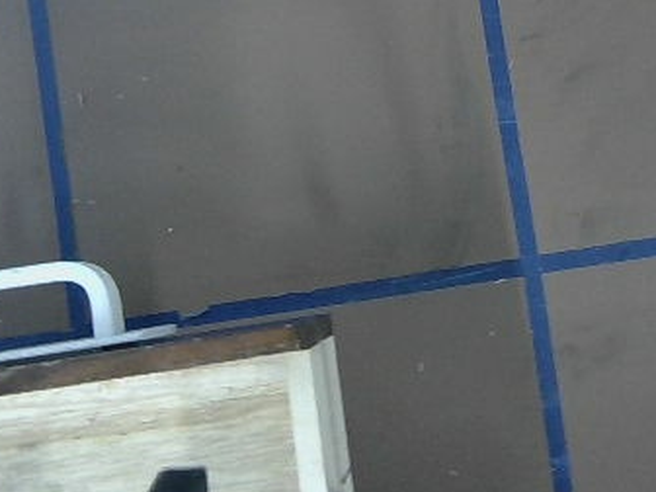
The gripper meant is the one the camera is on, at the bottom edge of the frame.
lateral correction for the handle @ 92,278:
left
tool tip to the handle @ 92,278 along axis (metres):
0.18
